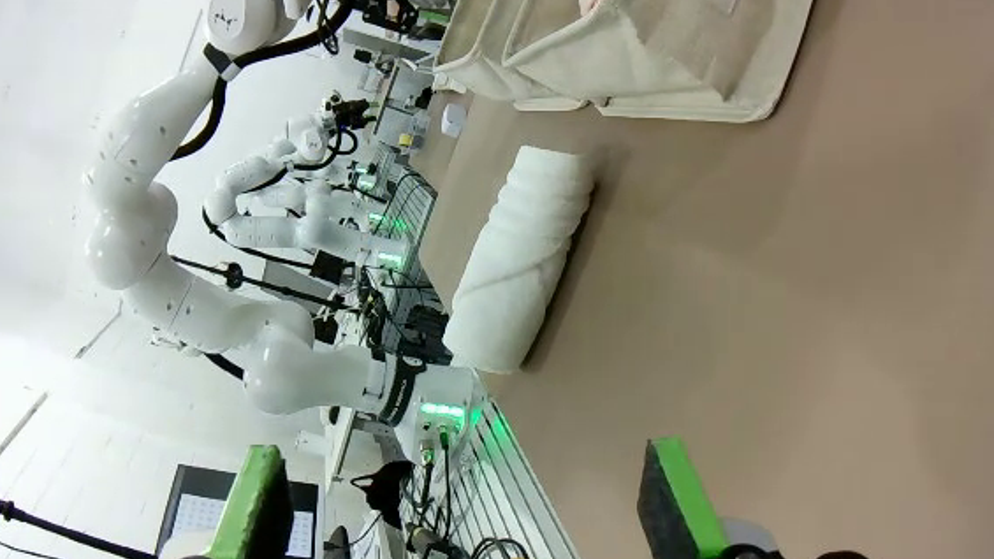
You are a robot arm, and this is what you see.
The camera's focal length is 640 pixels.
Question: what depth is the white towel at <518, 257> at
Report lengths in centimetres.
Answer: approximately 56.3 cm

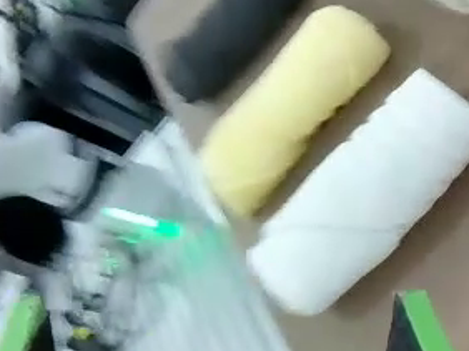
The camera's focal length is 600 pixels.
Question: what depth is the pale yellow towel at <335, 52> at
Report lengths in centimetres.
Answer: approximately 52.6 cm

